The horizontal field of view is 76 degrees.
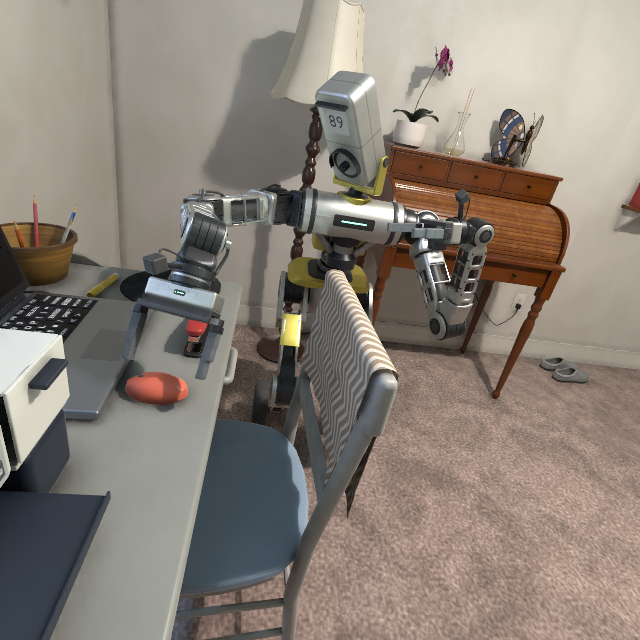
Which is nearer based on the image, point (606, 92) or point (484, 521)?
point (484, 521)

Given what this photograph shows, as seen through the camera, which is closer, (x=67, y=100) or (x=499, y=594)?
(x=499, y=594)

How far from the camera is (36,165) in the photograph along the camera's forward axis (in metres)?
1.32

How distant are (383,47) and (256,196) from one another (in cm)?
131.8

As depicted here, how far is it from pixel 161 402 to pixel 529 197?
1.99 m

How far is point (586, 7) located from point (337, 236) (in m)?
1.78

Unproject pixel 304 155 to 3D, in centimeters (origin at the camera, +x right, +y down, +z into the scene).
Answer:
(-7.8, -82.6, 203.9)

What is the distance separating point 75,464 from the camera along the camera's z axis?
0.52m

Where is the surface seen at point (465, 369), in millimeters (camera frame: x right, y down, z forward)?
(878, 299, 2450)

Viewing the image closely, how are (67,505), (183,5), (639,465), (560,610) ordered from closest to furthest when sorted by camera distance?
(67,505)
(560,610)
(183,5)
(639,465)

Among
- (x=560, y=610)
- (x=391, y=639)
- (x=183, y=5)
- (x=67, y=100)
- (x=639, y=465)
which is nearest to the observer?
(x=391, y=639)

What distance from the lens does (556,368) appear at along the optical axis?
2627 mm

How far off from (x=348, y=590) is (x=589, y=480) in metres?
1.25

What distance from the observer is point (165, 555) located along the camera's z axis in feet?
1.45

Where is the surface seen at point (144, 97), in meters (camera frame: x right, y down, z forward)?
(-0.806, -1.022, 1.865)

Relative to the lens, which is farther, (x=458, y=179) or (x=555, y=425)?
(x=555, y=425)

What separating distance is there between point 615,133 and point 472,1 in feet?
3.35

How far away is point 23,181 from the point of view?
4.152 feet

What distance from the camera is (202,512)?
0.83 meters

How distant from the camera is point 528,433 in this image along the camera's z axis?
2.00m

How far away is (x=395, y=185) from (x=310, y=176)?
0.38 meters

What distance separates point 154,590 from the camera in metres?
0.41

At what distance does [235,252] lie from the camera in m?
2.24
